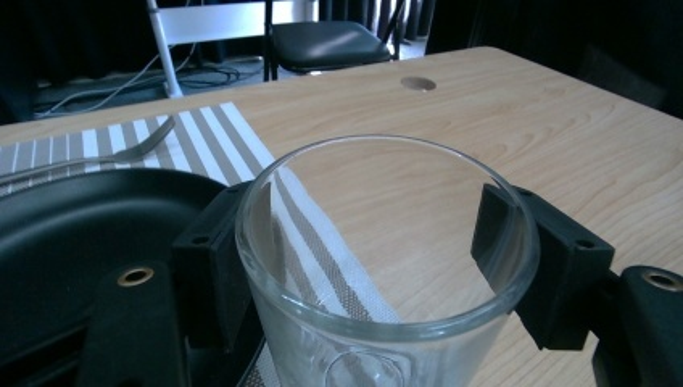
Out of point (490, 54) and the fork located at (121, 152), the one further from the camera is point (490, 54).
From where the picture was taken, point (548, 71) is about 54.1 centimetres away.
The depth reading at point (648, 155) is 36.4 centimetres.
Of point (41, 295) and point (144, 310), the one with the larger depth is point (41, 295).
